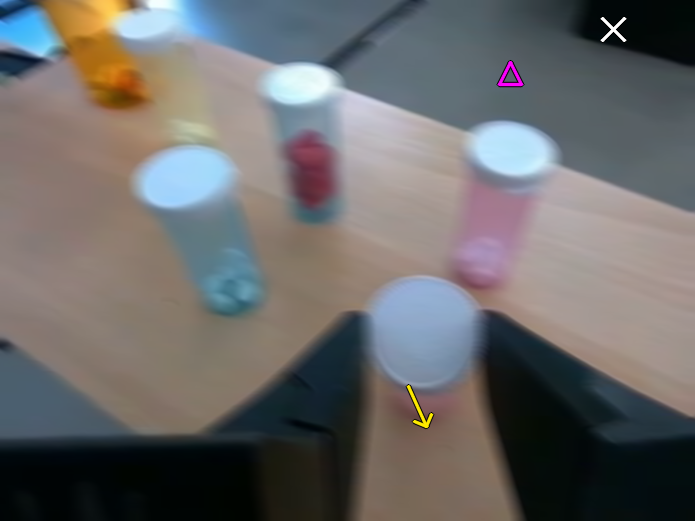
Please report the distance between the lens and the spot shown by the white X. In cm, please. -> roughly 206.4 cm
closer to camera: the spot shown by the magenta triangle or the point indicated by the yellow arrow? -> the point indicated by the yellow arrow
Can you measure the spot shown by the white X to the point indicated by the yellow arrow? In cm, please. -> roughly 252.2 cm
